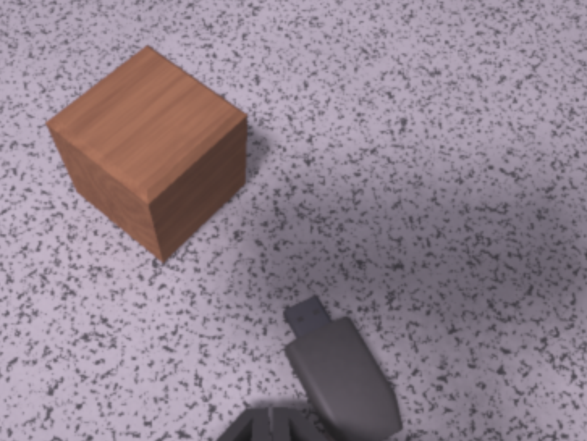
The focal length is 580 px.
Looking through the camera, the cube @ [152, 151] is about 10.5 cm away.
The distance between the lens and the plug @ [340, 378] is 10.8 cm.
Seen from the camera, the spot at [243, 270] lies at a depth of 12.4 cm.
